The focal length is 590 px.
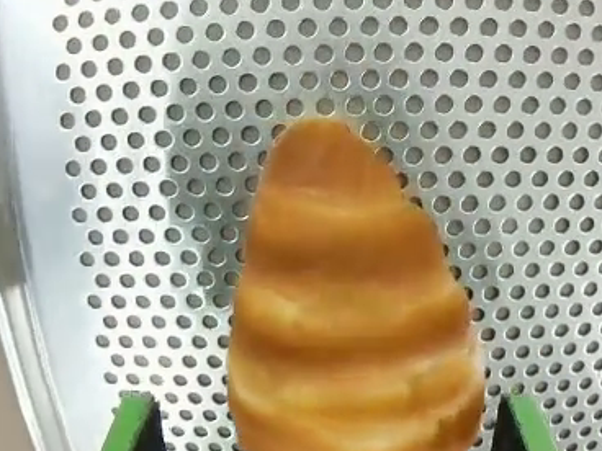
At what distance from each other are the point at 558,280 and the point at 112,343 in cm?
14.0

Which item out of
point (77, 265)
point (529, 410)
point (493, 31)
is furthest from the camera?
point (77, 265)

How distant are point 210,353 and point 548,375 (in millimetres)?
109

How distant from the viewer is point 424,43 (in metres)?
0.148

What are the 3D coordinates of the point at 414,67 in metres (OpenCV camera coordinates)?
(0.030, -0.042, 0.150)

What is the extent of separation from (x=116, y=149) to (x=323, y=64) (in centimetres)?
6.2

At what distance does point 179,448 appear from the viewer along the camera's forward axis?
19.1 cm

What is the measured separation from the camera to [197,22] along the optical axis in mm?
149

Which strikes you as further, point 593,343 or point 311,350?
point 593,343

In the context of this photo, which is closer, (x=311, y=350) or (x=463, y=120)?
(x=311, y=350)

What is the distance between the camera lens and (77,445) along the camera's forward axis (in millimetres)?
195

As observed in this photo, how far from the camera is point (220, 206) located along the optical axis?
0.164 m

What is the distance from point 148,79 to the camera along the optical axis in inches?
6.06

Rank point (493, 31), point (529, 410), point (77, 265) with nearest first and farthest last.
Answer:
1. point (529, 410)
2. point (493, 31)
3. point (77, 265)

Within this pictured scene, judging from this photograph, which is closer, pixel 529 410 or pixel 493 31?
pixel 529 410

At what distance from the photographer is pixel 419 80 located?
0.151 meters

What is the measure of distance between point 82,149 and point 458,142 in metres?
0.106

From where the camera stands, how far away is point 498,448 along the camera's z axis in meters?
0.124

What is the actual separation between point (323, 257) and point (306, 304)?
11 millimetres

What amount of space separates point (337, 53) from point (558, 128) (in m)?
0.064

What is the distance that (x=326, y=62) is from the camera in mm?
152

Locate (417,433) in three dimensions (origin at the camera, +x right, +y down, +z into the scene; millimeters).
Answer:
(27, 49, 132)

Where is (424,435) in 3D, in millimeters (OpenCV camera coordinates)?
(29, 50, 133)
